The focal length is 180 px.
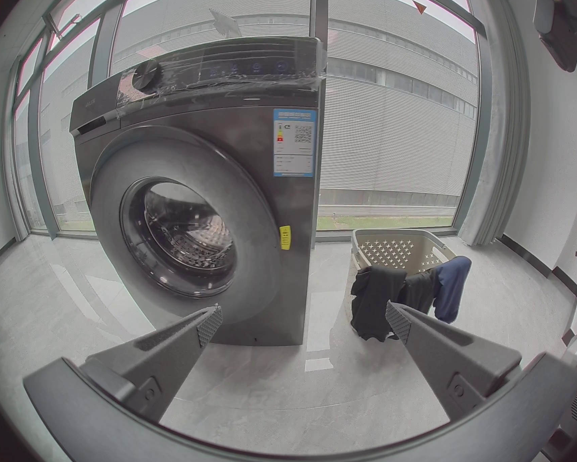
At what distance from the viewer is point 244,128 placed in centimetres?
24.4

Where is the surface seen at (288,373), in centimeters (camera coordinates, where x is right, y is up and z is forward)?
(-0.7, -47.5, 49.5)

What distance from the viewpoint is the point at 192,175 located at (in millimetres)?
250

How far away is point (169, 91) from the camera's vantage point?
20.0 centimetres

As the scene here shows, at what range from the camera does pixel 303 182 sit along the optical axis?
29.0 centimetres

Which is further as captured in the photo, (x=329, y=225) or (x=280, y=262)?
(x=329, y=225)

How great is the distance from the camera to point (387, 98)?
81.5 cm

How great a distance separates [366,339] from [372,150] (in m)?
1.04

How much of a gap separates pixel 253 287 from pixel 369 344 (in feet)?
1.75

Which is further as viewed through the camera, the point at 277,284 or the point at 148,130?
the point at 277,284

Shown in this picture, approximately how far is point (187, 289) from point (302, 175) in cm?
40.3

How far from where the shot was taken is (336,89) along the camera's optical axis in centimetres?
80.2

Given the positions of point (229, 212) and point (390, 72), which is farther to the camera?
point (390, 72)

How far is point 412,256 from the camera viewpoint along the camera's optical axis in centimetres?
67.7

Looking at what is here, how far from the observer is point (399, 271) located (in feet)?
1.37

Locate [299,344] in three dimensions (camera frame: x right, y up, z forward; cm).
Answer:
(3.6, -41.1, 57.5)

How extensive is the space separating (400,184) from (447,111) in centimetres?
71.3

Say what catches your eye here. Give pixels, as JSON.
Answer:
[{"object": "steel drum", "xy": [185, 238]}]
